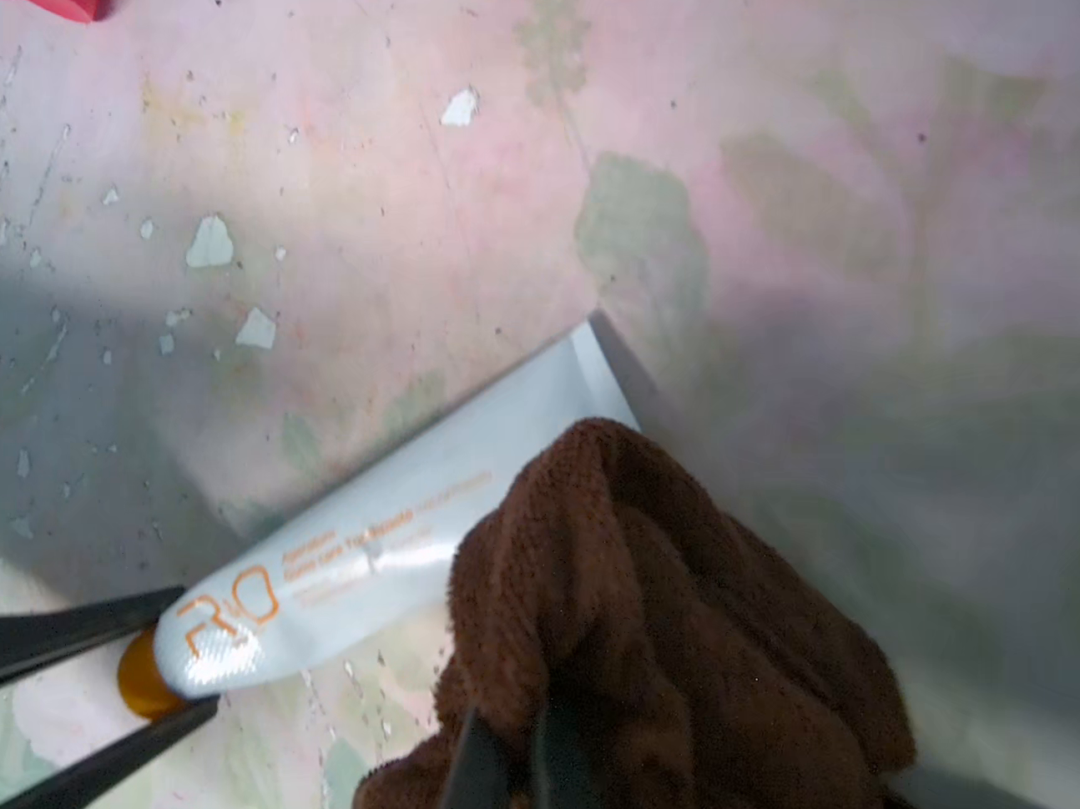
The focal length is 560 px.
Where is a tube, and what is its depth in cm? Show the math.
Location: (355, 562)
Edge pixels: (173, 690), (619, 388)
Apparent size = √((619 - 173)² + (690 - 388)²) = 539 px
Real size ≈ 15.4 cm
Depth = focal length × real size / apparent size = 560 × 15.4 / 539 = 16.0 cm
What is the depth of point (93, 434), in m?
0.220
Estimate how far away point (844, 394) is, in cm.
13.1
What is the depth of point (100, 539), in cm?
21.8
